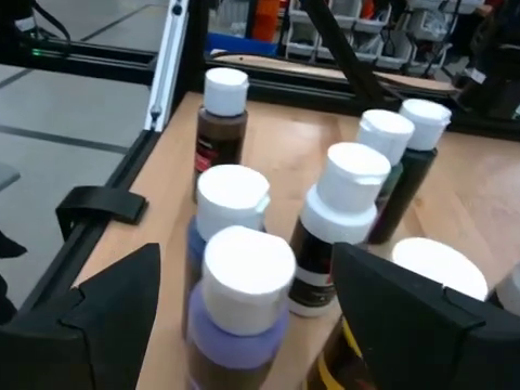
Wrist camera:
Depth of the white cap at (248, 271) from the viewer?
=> roughly 0.10 m
